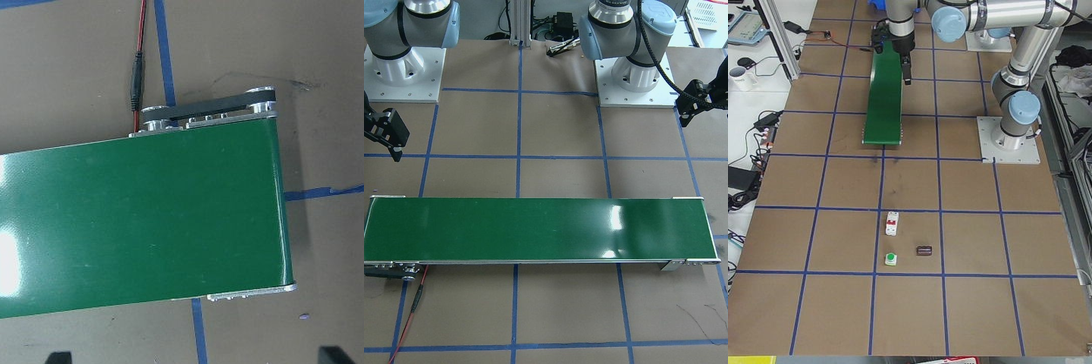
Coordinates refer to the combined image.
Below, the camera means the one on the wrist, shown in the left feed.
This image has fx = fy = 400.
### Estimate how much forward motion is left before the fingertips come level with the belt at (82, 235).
20.9 centimeters forward.

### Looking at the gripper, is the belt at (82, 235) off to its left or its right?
Left.

